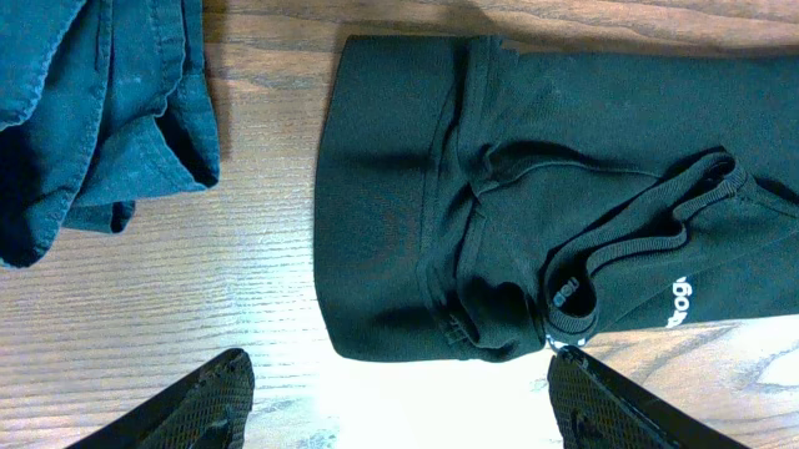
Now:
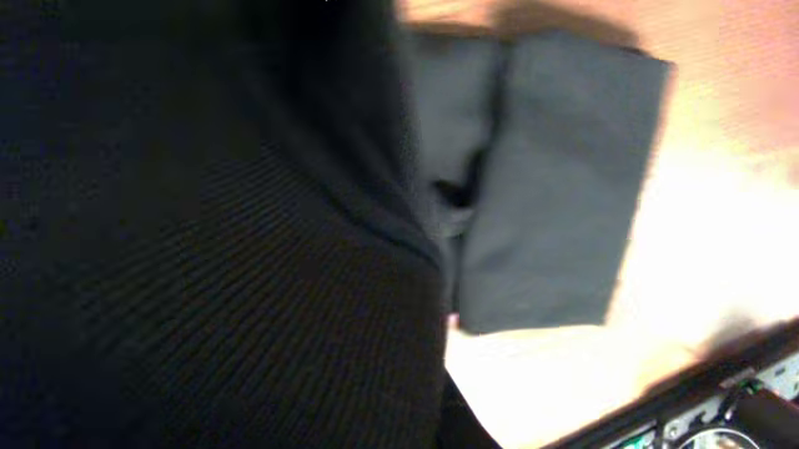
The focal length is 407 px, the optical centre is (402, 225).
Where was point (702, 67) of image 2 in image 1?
out of view
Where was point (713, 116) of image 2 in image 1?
out of view
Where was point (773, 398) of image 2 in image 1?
out of view
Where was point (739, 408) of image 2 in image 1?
out of view
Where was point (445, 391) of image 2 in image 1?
on the gripper
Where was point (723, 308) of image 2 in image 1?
out of view
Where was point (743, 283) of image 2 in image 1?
out of view
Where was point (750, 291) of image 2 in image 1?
out of view
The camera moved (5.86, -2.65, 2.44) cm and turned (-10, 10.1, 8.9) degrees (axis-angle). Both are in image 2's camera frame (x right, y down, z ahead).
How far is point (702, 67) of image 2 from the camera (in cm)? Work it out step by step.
Same point in image 1: out of view, so can't triangulate
Estimated depth ≈ 29.2 cm
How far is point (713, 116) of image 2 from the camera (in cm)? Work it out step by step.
Same point in image 1: out of view, so can't triangulate
Estimated depth ≈ 31.1 cm
